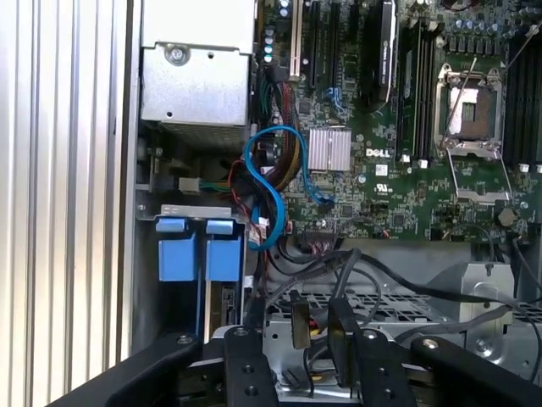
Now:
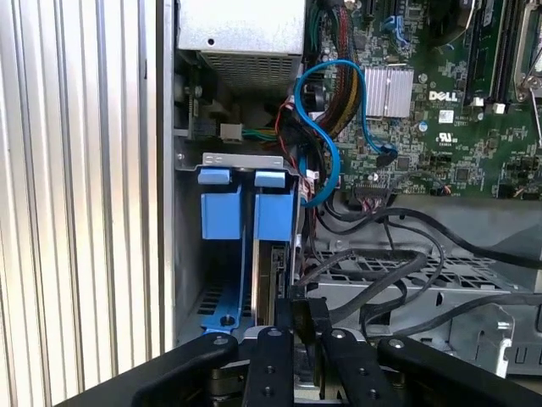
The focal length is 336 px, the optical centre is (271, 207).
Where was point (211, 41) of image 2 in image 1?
[169, 114]
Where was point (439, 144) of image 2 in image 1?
[377, 194]
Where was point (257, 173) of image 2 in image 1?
[209, 222]
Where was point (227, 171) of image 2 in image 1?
[182, 220]
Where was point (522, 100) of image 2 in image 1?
[442, 157]
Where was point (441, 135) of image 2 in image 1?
[378, 185]
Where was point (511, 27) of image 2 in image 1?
[428, 99]
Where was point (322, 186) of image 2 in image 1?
[271, 232]
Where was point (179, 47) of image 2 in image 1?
[142, 118]
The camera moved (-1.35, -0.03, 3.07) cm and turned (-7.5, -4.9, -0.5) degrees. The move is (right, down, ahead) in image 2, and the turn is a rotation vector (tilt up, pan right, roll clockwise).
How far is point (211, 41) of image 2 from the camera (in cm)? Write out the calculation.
Match in image 1: (169, 114)
Lens distortion: small
Corrected for the turn = (169, 114) rotated by (7.5, 4.9, 0.5) degrees = (197, 66)
Shift in y = 66 - 41 = 25 px
Pixels from centre = 66 - 207 = -141 px
Depth = (focal length * move down - pixels from centre * move ahead) / shift = (336 * (-0.03) - (-141) * 3.07) / 25 = (-10.08 - (-432.87)) / 25 = 422.79 / 25 = 16.9 cm
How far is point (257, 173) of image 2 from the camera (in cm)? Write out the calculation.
Match in image 1: (209, 222)
Lens distortion: small
Corrected for the turn = (209, 222) rotated by (7.5, 4.9, 0.5) degrees = (238, 178)
Shift in x = 238 - 257 = -19 px
Pixels from centre = 238 - 271 = -33 px
Depth = (focal length * move right - pixels from centre * move ahead) / shift = (336 * (-1.35) - (-33) * 3.07) / (-19) = (-453.6 - (-101.31)) / (-19) = -352.29 / (-19) = 18.5 cm
